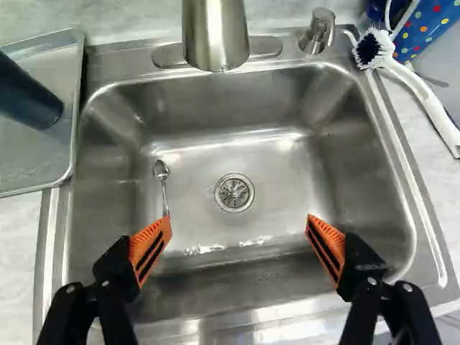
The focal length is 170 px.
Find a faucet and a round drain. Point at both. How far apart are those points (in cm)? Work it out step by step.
Faucet: pixel (215, 32), depth ≈ 11.8 cm
Round drain: pixel (234, 193), depth ≈ 49.0 cm
Difference in the image plane ≈ 14.3 cm
Depth difference = 49.0 - 11.8 = 37.2 cm
Straight-line distance = √(difference in the image plane² + depth difference²) = √(14.3² + 37.2²) = 39.9 cm
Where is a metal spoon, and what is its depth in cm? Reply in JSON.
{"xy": [160, 173], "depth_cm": 48.4}
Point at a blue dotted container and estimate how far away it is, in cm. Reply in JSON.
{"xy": [425, 29], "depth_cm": 27.2}
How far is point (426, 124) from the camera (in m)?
0.32
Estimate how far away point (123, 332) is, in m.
0.08
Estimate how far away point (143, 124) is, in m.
0.41
